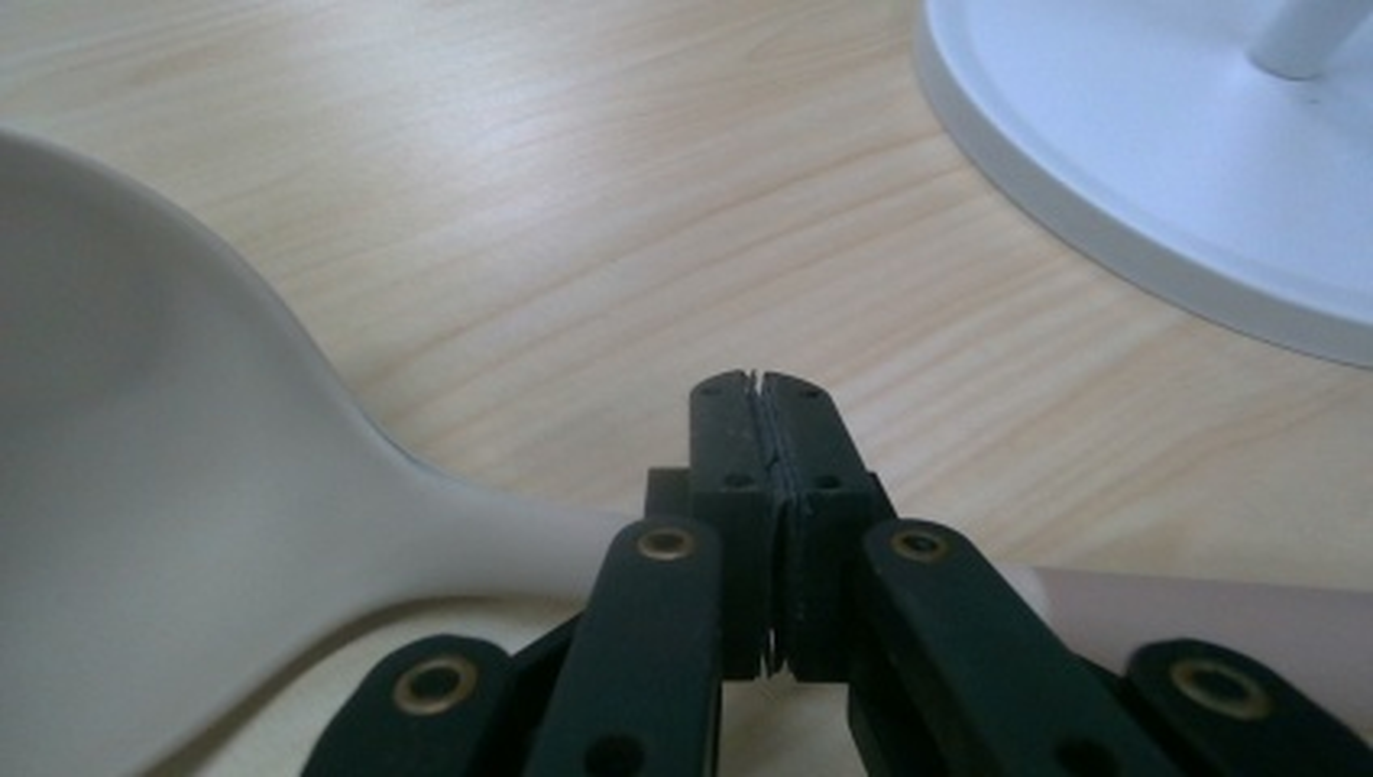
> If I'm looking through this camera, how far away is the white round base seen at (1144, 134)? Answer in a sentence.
The camera is separated from the white round base seen at (1144, 134) by 0.179 m.
